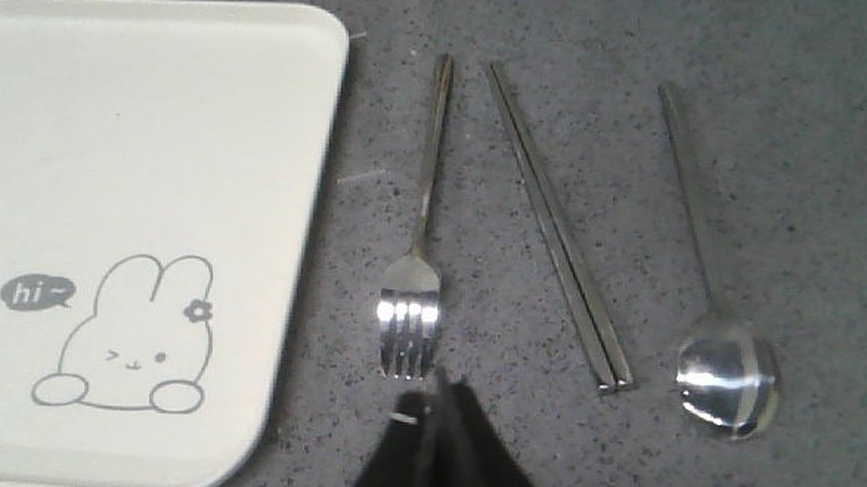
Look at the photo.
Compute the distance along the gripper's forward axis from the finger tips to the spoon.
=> about 14.7cm
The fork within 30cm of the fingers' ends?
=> yes
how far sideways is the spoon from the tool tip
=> right: 11.0cm
